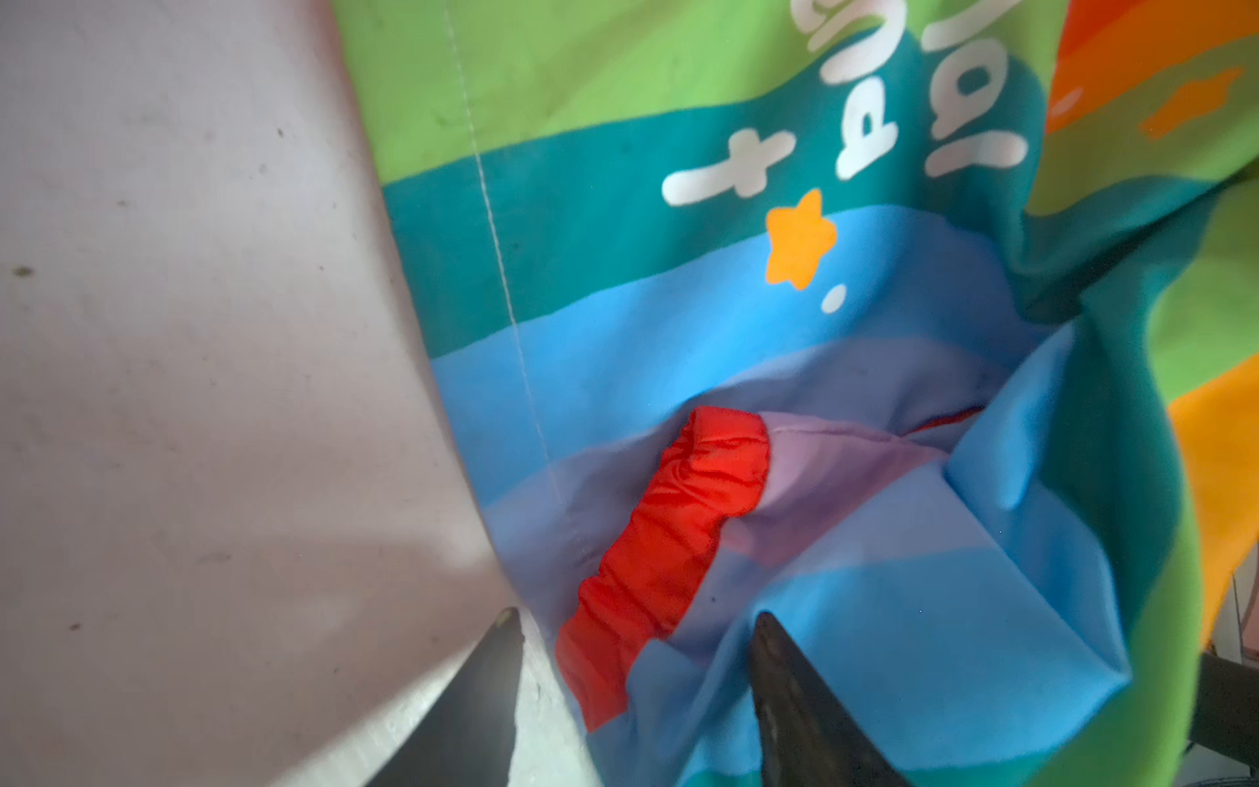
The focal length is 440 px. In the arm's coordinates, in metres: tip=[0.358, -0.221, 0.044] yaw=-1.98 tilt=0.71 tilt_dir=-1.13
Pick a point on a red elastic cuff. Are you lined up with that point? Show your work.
Red elastic cuff: pixel (675, 518)
Going straight down, the gripper lands at: (605, 613)
Gap right in the picture ≈ 0.016 m
Gap up in the picture ≈ 0.021 m
Picture right, in the arm's axes = (cos(yaw), sin(yaw)) = (cos(-1.98), sin(-1.98)) = (-0.398, -0.917)
Picture up, in the arm's axes = (-sin(yaw), cos(yaw)) = (0.917, -0.398)
Move = gap right × picture right + gap up × picture up = 0.016 × (-0.398, -0.917) + 0.021 × (0.917, -0.398) = (0.013, -0.023) m
Target = tip + move = (0.358, -0.221) + (0.013, -0.023) = (0.371, -0.244) m
Length of the move = √(0.013² + (-0.023)²) = 0.026 m
Lined up (within 0.02 m)? 0.026 ≥ 0.02, so no
